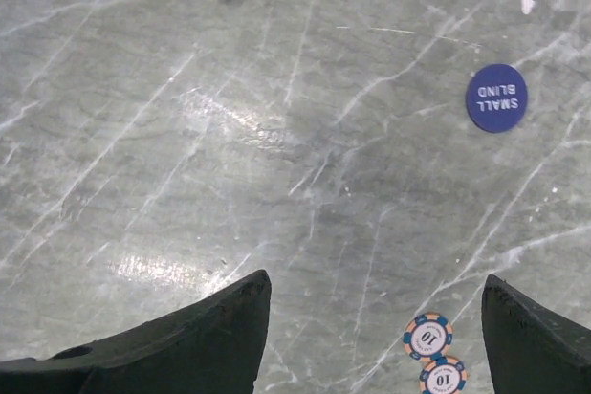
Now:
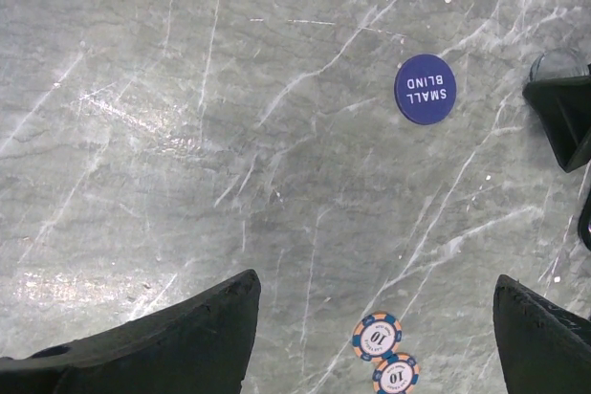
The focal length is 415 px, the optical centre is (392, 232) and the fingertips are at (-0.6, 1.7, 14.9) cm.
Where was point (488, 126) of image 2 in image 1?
[558, 138]
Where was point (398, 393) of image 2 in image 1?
out of view
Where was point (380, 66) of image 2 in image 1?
[453, 74]
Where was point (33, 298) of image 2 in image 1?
[133, 261]
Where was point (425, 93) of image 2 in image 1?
[496, 102]
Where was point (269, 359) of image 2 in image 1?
[323, 344]
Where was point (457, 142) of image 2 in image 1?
[525, 151]
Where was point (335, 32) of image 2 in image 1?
[413, 40]
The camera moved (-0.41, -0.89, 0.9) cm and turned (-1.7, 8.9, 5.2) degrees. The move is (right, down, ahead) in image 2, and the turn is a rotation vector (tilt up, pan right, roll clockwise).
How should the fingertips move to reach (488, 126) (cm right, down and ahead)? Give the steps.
Match in image 1: (558, 138)
Lens distortion: small
With the camera's turn undone = (558, 138) rotated by (1.7, -8.9, -5.2) degrees = (479, 118)
Shift in x = 479 - 488 = -9 px, too small to triangulate
Estimated depth ≈ 32.1 cm
Right of the camera = (x - centre x) · depth / focal length = (488 - 392) · 32.1 / 415 = 7.4 cm
Down from the camera = (y - centre y) · depth / focal length = (126 - 232) · 32.1 / 415 = -8.2 cm
From the fingertips = (right, down, depth) - fingertips = (7.4, -8.2, 32.1) - (-0.6, 1.7, 14.9) = (8.0, -9.9, 17.2) cm
Between the fingers? no
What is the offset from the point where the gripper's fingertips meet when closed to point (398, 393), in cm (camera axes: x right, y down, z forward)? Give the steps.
Match in image 1: out of view, so can't triangulate
Estimated depth ≈ 33.8 cm
Right of the camera = (x - centre x) · depth / focal length = (398 - 392) · 33.8 / 415 = 0.5 cm
Down from the camera = (y - centre y) · depth / focal length = (393 - 232) · 33.8 / 415 = 13.1 cm
From the fingertips = (right, down, depth) - fingertips = (0.5, 13.1, 33.8) - (-0.6, 1.7, 14.9) = (1.1, 11.4, 18.9) cm
Between the fingers? no
